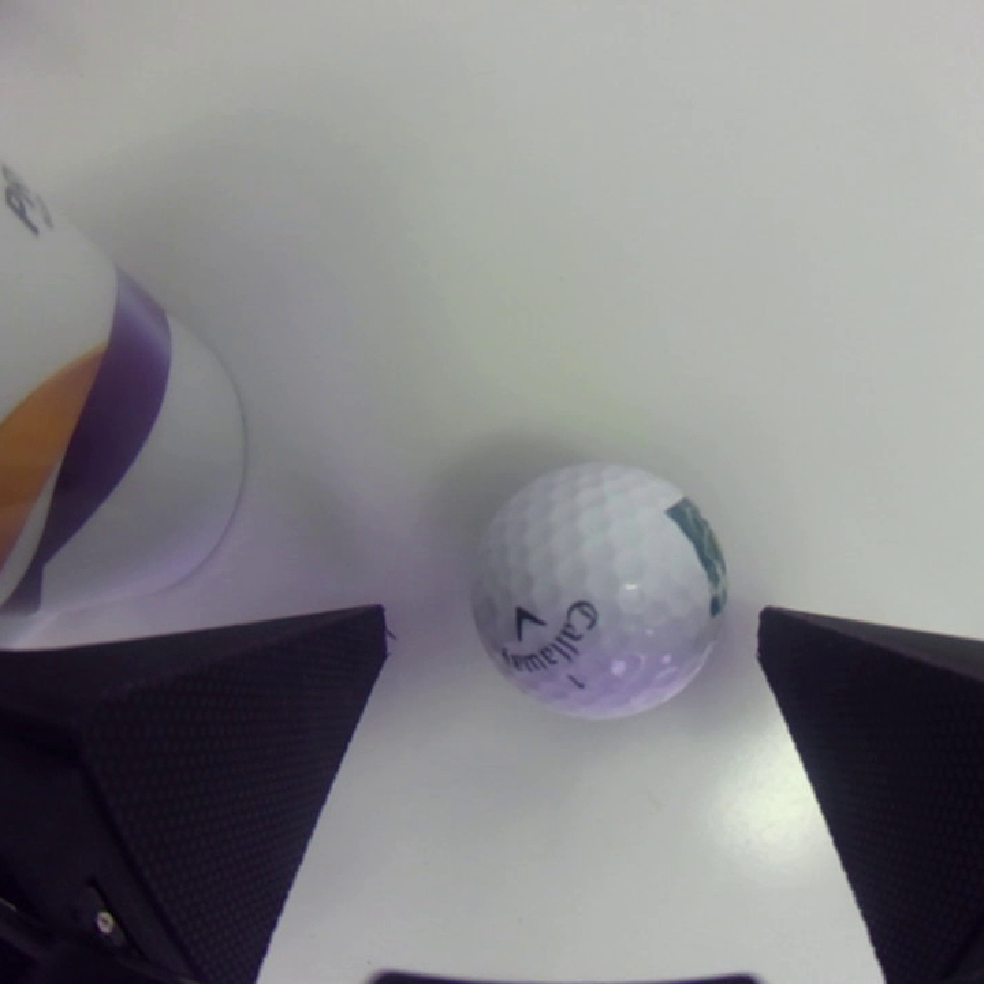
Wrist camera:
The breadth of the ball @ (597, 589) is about 4 centimetres.
